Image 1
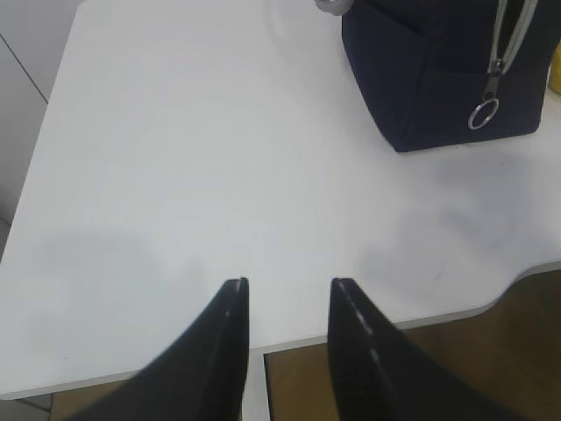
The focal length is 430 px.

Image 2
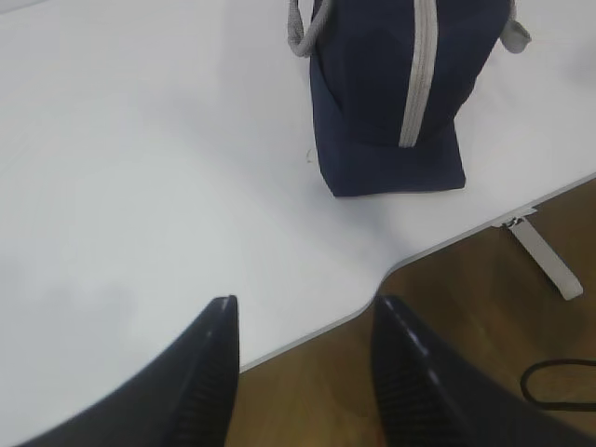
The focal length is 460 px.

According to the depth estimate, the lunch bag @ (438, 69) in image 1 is 33.7 cm from the camera.
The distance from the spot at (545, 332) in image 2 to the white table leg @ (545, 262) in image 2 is 19.1 cm.
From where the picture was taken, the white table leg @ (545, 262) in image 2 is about 127.3 cm away.
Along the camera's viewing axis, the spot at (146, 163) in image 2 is 51.5 cm out.
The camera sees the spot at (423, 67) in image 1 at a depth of 34.1 cm.
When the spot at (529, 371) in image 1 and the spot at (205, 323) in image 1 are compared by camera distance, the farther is the spot at (529, 371) in image 1.
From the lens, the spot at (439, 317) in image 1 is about 31.4 cm away.
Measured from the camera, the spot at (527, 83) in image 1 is 35.4 cm away.
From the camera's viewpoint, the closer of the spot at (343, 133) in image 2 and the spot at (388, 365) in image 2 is the spot at (388, 365) in image 2.
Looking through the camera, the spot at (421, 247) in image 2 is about 45.5 cm away.
